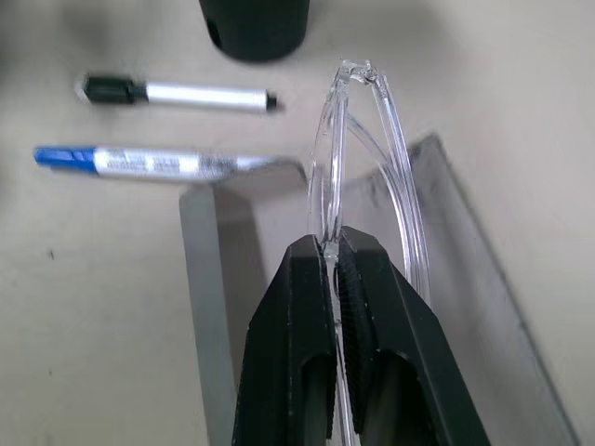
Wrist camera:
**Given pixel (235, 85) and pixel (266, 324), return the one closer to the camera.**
Pixel (266, 324)

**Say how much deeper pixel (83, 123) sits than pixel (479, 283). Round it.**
~4 centimetres

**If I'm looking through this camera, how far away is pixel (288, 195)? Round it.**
~18 centimetres

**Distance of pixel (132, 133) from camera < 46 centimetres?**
Yes

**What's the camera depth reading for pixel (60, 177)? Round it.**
~19 centimetres

